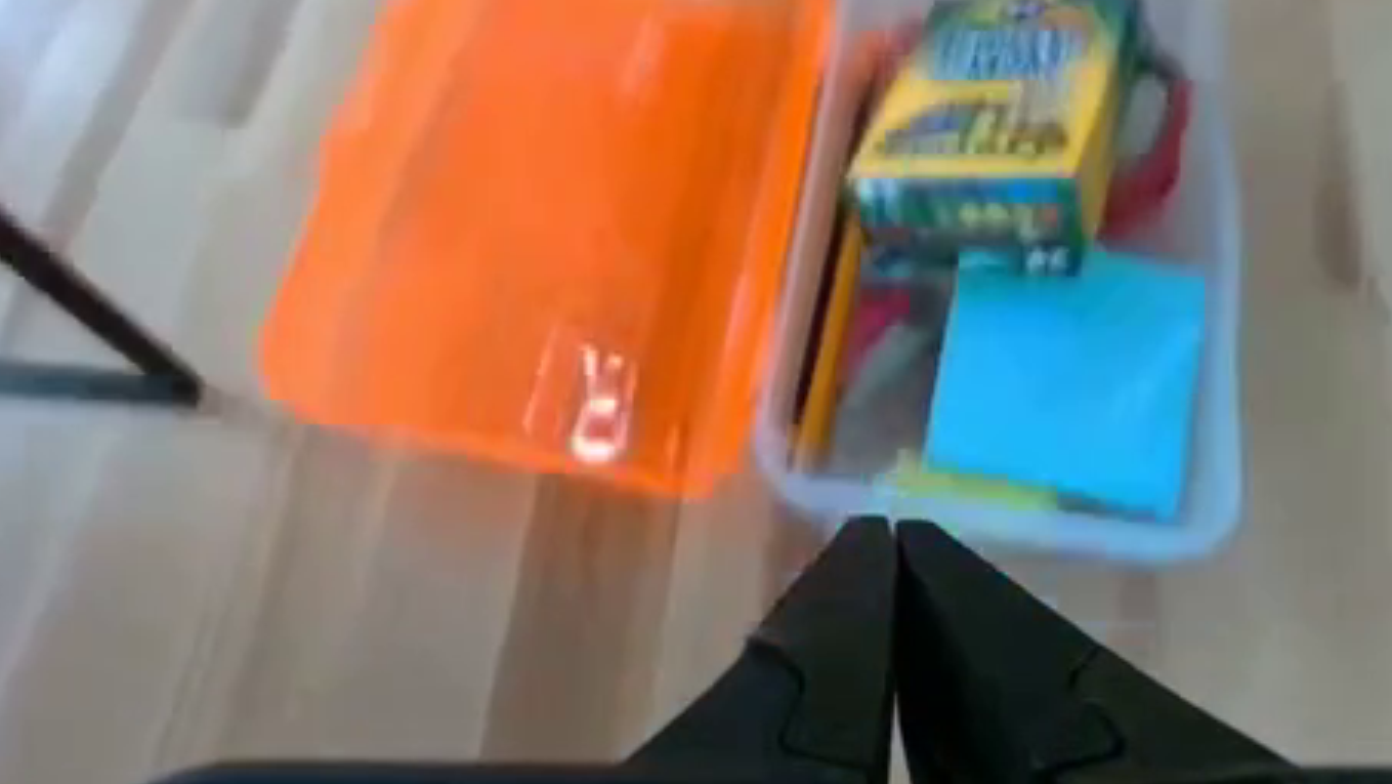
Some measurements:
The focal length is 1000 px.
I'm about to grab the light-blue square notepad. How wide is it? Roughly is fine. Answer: 78 mm
